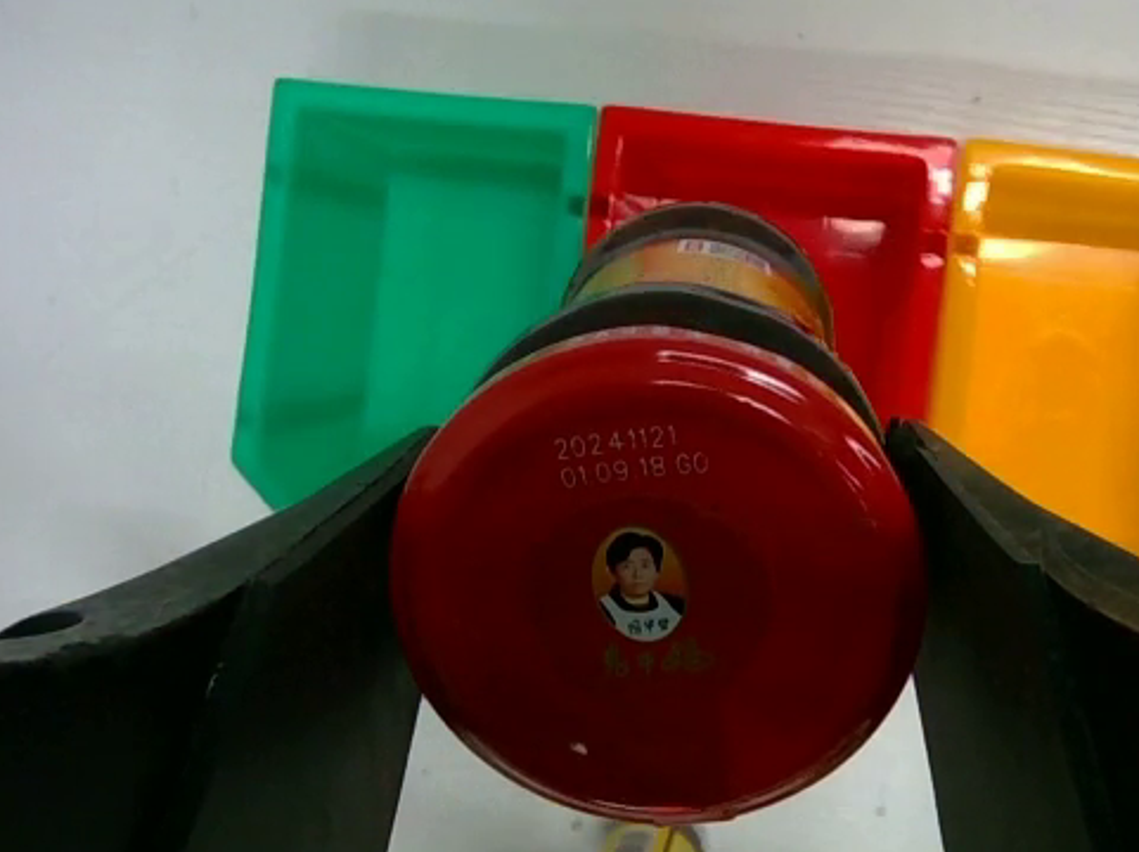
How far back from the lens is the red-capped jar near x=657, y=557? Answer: 10.3 centimeters.
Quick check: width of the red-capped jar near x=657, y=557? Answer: 6.0 centimeters.
